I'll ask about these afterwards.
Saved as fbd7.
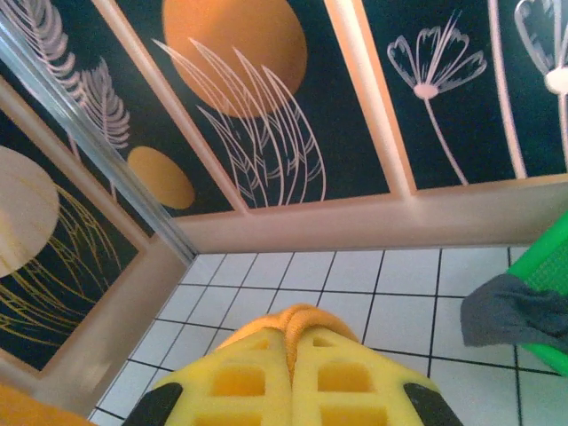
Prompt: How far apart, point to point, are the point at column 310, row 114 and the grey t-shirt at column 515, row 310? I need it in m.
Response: Looks like 0.375 metres.

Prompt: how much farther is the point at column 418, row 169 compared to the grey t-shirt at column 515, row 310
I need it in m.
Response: Around 0.161 metres deeper.

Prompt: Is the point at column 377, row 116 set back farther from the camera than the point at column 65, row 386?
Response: Nope

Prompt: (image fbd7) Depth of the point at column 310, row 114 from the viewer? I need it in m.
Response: Its depth is about 0.545 metres.

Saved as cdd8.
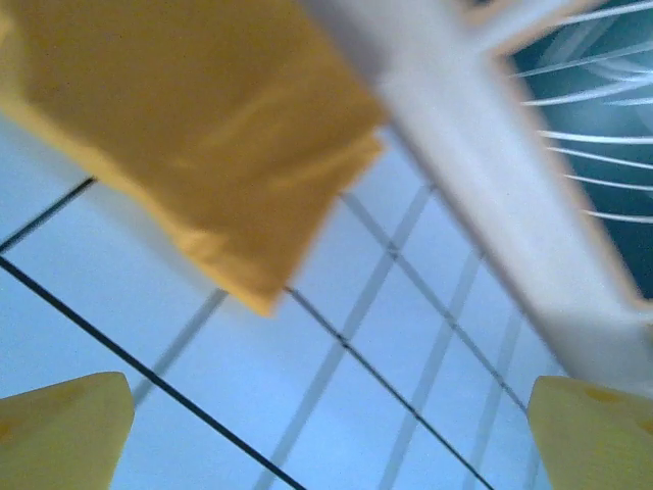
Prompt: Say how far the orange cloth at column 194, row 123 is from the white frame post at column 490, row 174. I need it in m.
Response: Around 0.289 metres, point to point.

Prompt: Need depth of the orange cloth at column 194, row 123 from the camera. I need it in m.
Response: Maybe 0.237 metres.

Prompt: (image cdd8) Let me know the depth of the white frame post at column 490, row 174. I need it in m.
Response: That's 0.397 metres.

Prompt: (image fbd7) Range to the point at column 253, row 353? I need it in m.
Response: About 0.075 metres.

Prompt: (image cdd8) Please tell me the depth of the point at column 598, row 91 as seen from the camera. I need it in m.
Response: 0.309 metres, roughly.

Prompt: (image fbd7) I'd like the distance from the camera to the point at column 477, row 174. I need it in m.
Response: Its depth is about 0.511 metres.

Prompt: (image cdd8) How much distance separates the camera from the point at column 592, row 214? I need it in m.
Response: Maybe 0.382 metres.

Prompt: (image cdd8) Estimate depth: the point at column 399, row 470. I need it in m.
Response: Its depth is about 0.325 metres.

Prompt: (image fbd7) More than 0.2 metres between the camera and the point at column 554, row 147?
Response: Yep

